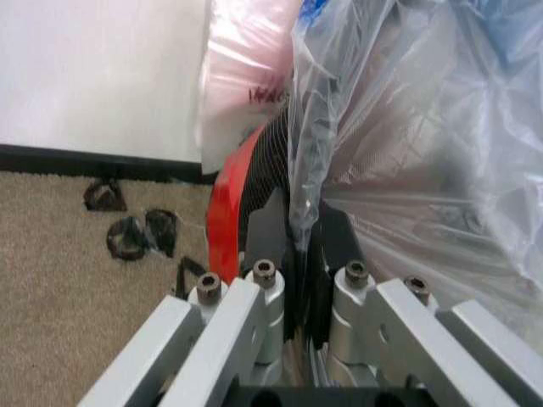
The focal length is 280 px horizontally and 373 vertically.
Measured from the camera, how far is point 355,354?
0.291 feet

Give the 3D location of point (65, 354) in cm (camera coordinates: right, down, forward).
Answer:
(-29.9, 16.4, 39.8)

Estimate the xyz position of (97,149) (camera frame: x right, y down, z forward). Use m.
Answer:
(-0.279, -0.068, 0.441)

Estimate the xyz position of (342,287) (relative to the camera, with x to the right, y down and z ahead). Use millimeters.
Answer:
(23, 19, 86)

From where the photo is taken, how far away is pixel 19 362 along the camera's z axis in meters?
0.38

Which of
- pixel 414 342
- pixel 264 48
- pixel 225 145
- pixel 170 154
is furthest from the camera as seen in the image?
pixel 170 154

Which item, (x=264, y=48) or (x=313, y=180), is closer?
(x=313, y=180)

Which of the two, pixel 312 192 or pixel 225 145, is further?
pixel 225 145

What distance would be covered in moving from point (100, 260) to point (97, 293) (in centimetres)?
4.2

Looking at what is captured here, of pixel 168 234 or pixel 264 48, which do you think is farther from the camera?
pixel 168 234

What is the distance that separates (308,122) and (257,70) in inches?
8.83

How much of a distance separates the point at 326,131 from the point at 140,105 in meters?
0.38

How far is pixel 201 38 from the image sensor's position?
346 mm

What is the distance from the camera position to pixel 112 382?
5.8 cm

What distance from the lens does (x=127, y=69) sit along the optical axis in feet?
1.17

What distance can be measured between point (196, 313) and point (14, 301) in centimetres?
47.4

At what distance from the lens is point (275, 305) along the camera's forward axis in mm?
85

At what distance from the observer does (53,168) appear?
452mm

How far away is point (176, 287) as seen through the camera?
1.607ft

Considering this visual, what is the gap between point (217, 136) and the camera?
35.9 cm

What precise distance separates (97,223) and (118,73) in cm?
21.8

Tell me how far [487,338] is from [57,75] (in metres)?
0.45

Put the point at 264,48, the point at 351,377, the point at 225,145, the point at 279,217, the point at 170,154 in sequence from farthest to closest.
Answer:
the point at 170,154, the point at 225,145, the point at 264,48, the point at 279,217, the point at 351,377
